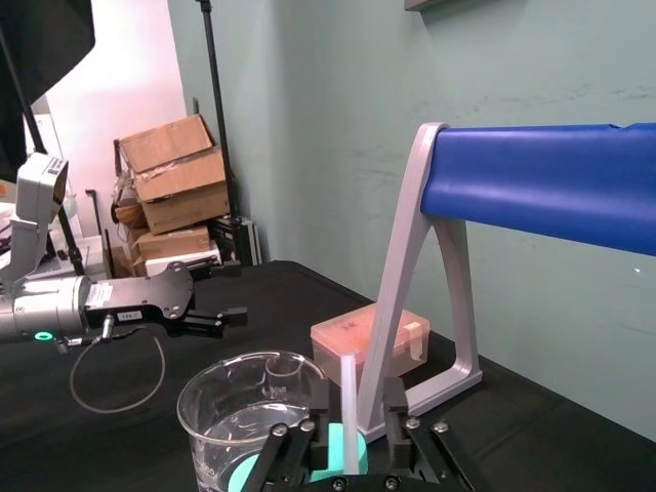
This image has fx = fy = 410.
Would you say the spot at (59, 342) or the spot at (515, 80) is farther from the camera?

spot at (515, 80)

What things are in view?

Robot arm, gripper, pale rod, clear beaker, pink plastic box, blue roll on a grey stand, cardboard boxes, black tablecloth.

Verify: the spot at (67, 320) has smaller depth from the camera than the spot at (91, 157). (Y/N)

Y

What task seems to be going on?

The gripper seems to be using a pale rod to stir the contents of a clear beaker.

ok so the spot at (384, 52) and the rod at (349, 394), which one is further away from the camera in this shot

spot at (384, 52)

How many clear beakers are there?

There is one clear beaker.

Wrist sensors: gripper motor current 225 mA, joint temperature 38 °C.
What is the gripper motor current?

The gripper motor current is 225 mA.

